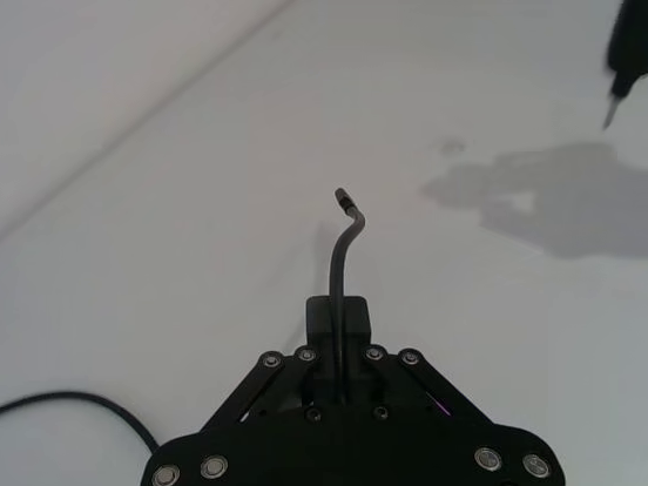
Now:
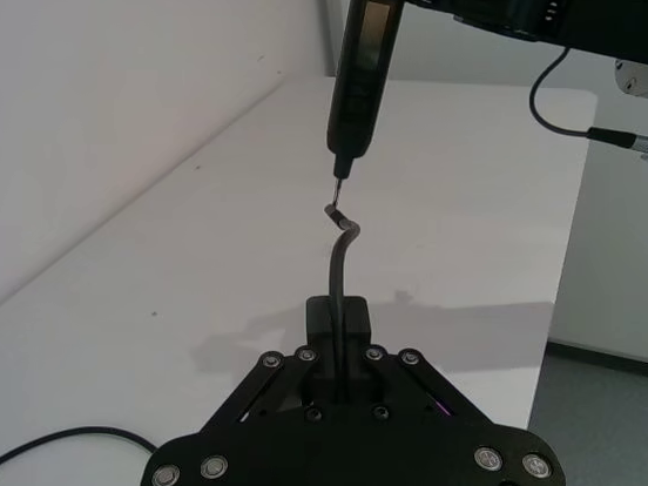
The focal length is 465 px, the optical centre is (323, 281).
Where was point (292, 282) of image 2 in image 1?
[390, 187]
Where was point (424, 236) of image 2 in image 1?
[588, 125]
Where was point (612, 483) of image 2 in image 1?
out of view
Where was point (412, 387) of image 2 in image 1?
on the gripper
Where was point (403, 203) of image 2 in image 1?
[553, 77]
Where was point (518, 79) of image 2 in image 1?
out of view
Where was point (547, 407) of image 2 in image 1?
out of view
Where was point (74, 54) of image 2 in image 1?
out of view
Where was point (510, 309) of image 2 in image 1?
out of view
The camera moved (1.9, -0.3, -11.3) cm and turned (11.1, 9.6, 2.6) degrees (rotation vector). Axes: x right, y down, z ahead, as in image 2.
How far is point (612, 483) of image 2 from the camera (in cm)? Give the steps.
Match in image 1: out of view, so can't triangulate
Depth by eye ≈ 93.2 cm
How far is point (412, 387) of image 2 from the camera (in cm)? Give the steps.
Match in image 1: it moves with the camera, so can't triangulate
Depth by eye ≈ 13.1 cm
